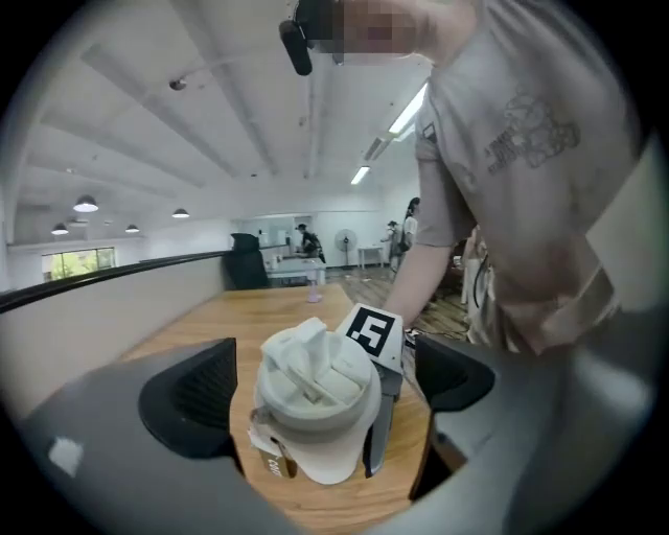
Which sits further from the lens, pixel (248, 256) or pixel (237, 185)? pixel (237, 185)
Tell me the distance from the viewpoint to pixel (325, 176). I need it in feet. about 15.7 feet
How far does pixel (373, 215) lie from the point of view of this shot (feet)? about 17.1 feet
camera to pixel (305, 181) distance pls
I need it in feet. about 16.3 feet
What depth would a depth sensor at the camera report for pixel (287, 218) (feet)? about 16.3 feet
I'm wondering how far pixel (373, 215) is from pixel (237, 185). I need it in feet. about 16.1 feet
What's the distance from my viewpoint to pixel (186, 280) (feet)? about 2.2 feet
